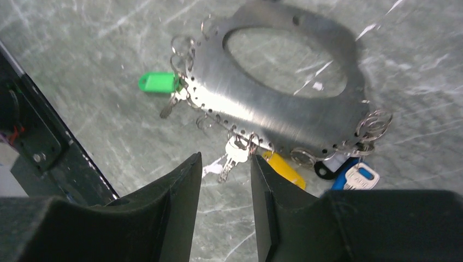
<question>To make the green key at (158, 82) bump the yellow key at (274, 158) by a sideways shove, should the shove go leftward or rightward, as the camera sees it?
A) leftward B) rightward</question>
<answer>B)</answer>
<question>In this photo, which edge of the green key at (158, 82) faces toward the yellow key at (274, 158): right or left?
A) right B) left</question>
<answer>A)</answer>
